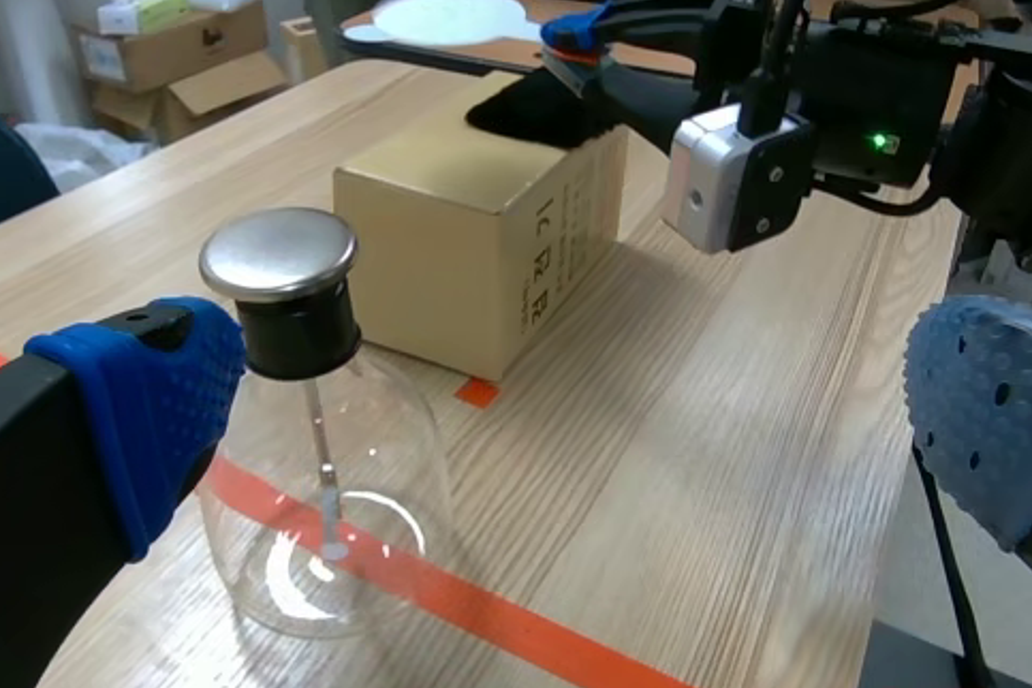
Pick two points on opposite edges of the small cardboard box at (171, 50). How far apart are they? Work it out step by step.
Physical size ≈ 49.1 cm
Edges: (79, 64), (267, 37)
Apparent size = √((267 − 79)² + (64 − 37)²) = 190 px
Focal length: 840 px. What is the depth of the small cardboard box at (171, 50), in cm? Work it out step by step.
Depth = focal length × physical size ÷ apparent size = 840 × 49.1 ÷ 190 = 217.1 cm
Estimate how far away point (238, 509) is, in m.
0.29
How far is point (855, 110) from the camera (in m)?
0.31
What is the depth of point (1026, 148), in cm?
28.8
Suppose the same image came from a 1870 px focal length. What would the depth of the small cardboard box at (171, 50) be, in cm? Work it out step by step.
Depth = focal length × physical size ÷ apparent size = 1870 × 49.1 ÷ 190 = 483.2 cm
